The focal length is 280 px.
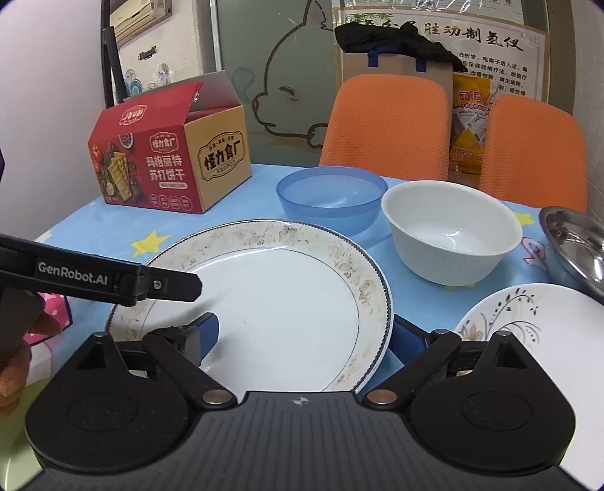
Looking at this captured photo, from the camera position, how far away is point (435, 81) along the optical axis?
0.794 metres

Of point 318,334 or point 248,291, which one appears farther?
point 248,291

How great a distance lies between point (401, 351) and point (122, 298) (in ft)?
0.406

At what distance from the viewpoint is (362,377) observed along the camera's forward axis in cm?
10.0

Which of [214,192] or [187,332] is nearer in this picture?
[187,332]

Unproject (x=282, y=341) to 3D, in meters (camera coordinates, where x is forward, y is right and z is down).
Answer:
(0.142, -0.010, 0.050)

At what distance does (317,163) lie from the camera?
4.738 feet

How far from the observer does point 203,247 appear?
0.193m

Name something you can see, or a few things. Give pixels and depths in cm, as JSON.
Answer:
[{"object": "large plate", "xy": [279, 302], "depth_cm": 16.3}]

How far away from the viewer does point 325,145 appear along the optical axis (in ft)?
2.623

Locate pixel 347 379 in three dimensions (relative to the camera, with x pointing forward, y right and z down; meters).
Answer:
(0.108, 0.019, 0.056)

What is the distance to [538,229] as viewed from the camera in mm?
238

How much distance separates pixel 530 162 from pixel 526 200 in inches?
4.10

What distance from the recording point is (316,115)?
4.251 ft

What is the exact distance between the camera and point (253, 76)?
1.303 m

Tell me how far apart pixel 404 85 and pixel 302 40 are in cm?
76.1

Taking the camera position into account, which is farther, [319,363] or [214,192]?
[214,192]

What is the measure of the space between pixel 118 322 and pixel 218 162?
0.242 m
